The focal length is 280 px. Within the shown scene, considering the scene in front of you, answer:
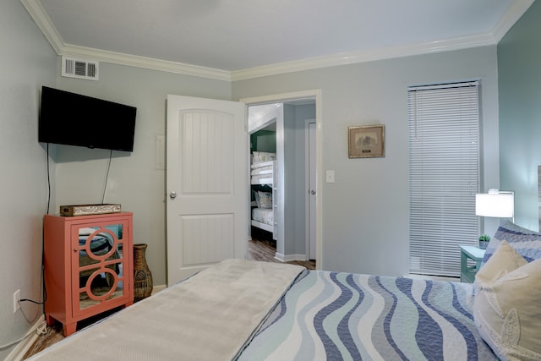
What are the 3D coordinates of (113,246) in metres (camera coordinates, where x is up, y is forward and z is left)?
(-0.53, 2.28, 1.26)

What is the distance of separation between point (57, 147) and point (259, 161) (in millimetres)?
3742

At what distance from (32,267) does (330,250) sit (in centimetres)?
244

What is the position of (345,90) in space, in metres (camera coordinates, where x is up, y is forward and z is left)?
(0.90, 2.82, -0.74)

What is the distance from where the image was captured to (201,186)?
9.73ft

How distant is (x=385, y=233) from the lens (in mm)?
2672

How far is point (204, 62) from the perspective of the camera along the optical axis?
299cm

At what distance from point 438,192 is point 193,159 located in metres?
2.37

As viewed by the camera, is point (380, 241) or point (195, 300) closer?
point (195, 300)

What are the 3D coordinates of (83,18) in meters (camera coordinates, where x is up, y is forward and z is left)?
(1.24, 2.17, 1.43)

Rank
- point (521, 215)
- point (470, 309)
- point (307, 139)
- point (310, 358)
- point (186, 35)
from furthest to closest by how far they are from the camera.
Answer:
point (307, 139) > point (186, 35) > point (521, 215) > point (470, 309) > point (310, 358)

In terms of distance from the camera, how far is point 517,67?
81.7 inches

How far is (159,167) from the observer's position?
294 centimetres

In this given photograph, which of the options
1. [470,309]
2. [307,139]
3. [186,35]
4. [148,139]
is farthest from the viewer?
[307,139]

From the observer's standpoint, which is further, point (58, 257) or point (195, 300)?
point (58, 257)

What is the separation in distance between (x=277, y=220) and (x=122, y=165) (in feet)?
7.57

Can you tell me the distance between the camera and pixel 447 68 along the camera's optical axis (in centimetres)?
252

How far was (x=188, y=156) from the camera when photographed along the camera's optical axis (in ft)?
9.58

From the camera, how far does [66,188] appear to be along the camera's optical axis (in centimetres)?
261

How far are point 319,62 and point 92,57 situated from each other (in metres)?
2.18

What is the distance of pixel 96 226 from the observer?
2178mm

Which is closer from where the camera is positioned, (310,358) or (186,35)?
(310,358)

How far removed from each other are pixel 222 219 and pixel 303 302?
1943 millimetres
